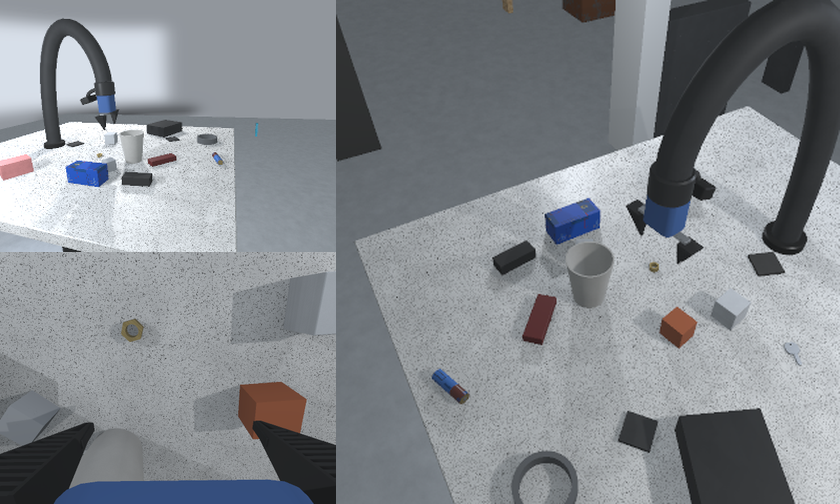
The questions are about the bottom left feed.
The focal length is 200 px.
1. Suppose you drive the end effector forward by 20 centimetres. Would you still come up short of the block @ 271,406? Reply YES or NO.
NO
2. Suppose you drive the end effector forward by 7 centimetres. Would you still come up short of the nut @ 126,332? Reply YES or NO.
YES
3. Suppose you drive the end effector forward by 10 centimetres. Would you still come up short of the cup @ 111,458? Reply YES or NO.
NO
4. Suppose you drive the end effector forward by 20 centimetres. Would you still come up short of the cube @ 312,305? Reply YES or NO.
NO
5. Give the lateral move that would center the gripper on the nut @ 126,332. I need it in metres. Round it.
0.04 metres left
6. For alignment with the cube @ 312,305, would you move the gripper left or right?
Right
